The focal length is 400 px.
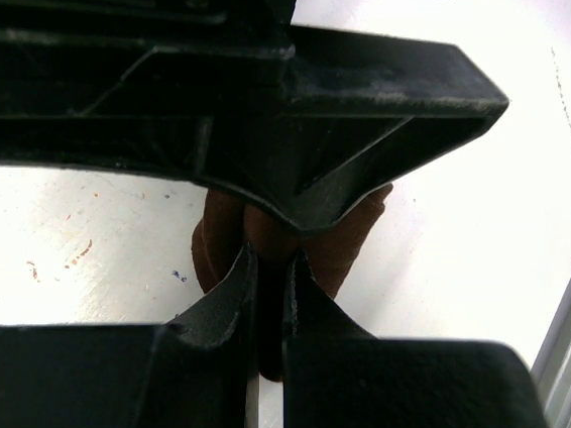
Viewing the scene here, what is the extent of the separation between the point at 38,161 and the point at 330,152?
0.197 ft

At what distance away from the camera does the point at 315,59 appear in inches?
2.52

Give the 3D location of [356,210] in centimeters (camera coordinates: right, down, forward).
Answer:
(2.7, -0.1, 15.2)

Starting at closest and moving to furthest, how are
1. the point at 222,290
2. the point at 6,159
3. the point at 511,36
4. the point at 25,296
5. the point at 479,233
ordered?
the point at 6,159 → the point at 222,290 → the point at 25,296 → the point at 479,233 → the point at 511,36

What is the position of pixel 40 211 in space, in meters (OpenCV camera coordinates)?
(-0.092, -0.001, 0.150)

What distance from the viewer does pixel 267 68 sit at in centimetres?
5.1

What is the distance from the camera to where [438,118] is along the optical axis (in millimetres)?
90

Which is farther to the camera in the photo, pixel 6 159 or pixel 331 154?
pixel 331 154

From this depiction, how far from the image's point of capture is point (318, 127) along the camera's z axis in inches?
3.43

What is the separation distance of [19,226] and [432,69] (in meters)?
0.149

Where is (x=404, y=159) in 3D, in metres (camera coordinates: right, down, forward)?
(0.031, -0.014, 0.102)

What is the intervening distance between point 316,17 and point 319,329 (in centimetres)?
17.0

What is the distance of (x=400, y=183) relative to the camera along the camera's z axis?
19.9cm

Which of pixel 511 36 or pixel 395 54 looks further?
pixel 511 36

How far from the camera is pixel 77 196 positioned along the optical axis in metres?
0.154

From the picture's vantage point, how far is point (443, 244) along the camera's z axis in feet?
0.665

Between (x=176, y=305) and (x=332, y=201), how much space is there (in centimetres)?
8.5

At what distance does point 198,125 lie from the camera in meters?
0.062

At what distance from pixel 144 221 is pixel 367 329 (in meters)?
0.111

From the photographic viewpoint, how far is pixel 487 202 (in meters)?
0.215

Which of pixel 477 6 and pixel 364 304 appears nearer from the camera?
pixel 364 304

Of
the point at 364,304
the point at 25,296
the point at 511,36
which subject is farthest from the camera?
the point at 511,36
